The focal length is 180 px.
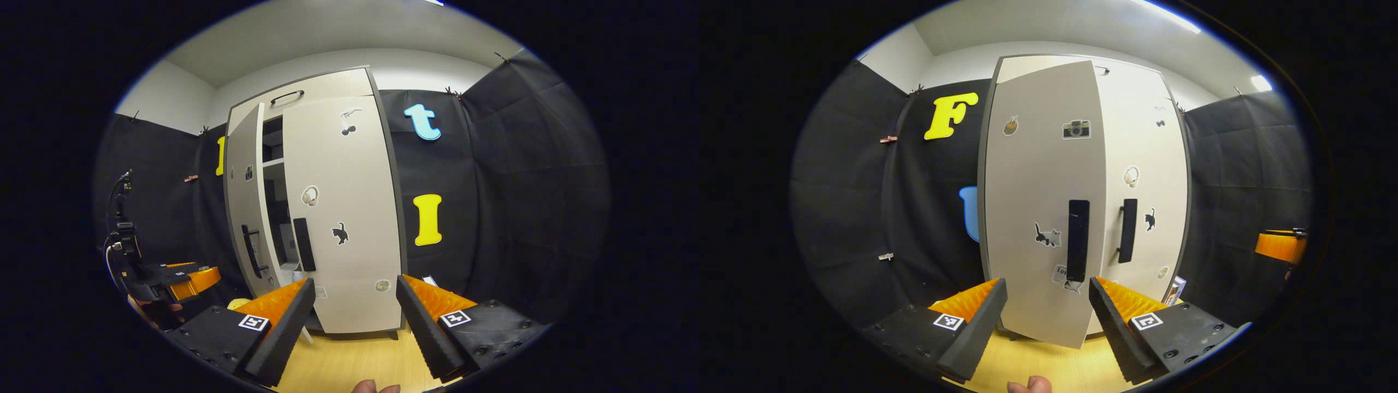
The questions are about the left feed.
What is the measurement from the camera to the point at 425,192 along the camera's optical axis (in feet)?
3.025

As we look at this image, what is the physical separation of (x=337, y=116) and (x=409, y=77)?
1.084m

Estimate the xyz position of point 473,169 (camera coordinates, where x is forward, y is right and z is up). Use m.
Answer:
(0.887, 0.772, 0.223)

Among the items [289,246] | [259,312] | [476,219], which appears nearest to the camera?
[259,312]

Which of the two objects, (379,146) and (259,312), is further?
(379,146)

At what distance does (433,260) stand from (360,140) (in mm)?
908

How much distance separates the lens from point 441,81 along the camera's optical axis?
92.7 cm

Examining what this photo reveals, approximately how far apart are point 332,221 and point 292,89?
483 mm

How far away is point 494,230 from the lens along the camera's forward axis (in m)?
0.719

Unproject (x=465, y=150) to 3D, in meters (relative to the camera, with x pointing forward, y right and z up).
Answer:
(0.893, 0.726, 0.362)

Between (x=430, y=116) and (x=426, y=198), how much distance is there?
23.66 inches

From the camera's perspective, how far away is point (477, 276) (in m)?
0.802

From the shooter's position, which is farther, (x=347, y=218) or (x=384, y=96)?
(x=384, y=96)

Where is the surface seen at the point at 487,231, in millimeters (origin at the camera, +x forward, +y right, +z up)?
(779, 802, -208)

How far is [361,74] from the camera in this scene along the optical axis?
41.1 cm

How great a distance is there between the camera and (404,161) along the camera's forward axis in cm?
93.0

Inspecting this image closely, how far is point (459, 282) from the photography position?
89.8cm

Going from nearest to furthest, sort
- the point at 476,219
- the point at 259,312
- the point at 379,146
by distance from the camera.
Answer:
the point at 259,312
the point at 379,146
the point at 476,219

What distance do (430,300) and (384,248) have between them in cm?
31.8

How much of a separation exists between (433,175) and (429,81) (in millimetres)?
876

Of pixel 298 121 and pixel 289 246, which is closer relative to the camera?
pixel 298 121

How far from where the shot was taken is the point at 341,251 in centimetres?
41.3

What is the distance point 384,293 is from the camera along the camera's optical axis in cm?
40.8
